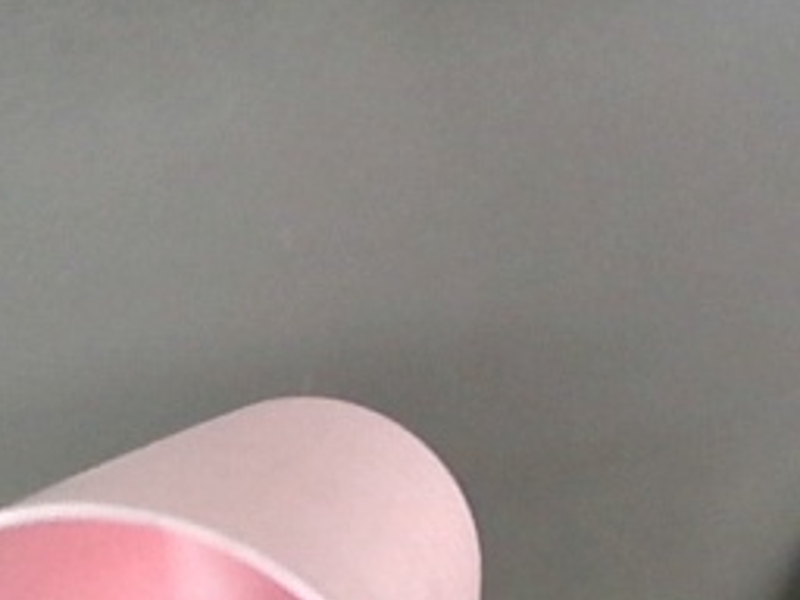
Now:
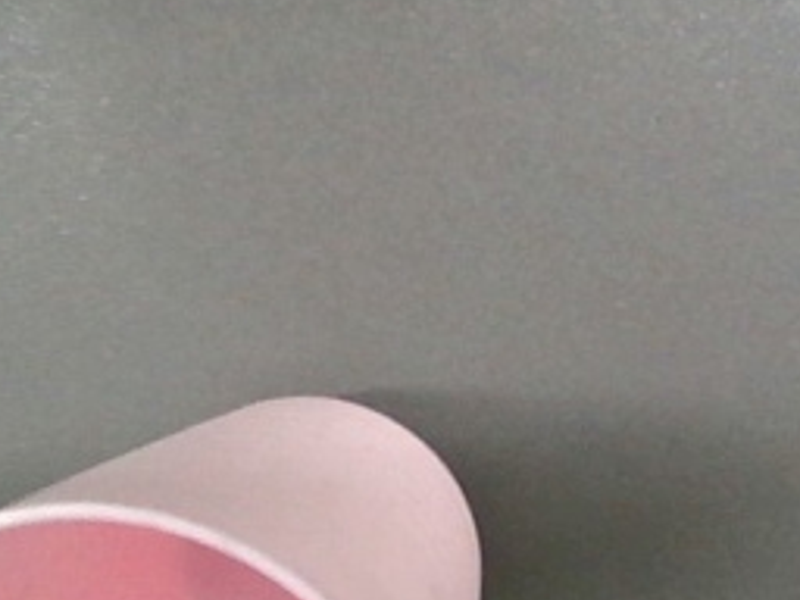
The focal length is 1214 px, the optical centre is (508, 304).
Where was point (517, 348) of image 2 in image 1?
[589, 190]
